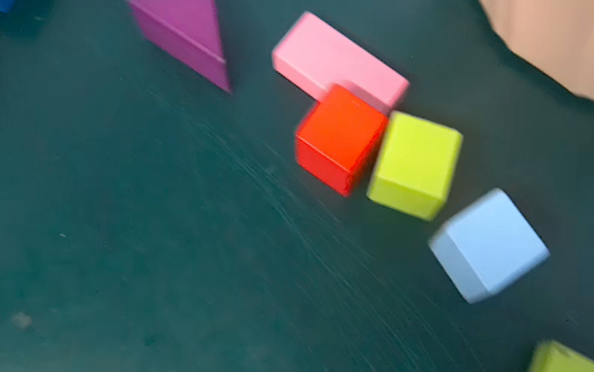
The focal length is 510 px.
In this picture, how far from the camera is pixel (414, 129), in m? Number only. 0.222
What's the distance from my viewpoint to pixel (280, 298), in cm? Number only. 22.7
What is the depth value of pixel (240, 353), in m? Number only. 0.219
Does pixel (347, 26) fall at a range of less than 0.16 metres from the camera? no
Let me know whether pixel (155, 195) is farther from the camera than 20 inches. no
